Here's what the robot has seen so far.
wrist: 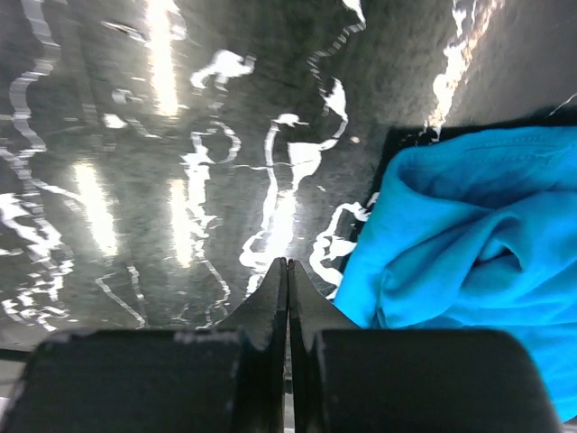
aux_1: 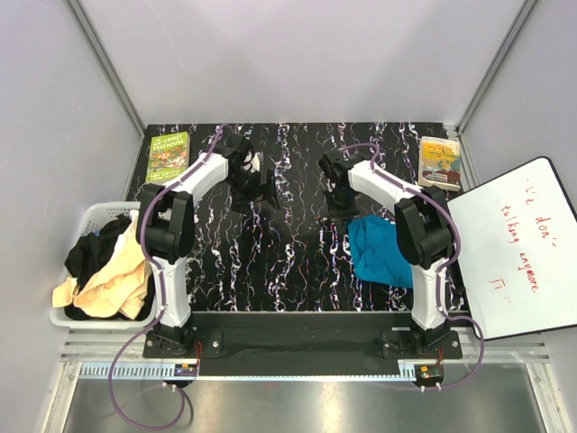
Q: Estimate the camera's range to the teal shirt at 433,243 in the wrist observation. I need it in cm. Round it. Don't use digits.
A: Sixteen centimetres
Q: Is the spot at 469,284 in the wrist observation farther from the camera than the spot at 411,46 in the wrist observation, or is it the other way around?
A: The spot at 469,284 in the wrist observation
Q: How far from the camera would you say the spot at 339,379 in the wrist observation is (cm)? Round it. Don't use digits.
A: Three centimetres
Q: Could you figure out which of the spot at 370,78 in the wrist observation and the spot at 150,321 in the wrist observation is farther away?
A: The spot at 150,321 in the wrist observation
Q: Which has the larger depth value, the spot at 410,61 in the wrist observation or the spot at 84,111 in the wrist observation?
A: The spot at 84,111 in the wrist observation
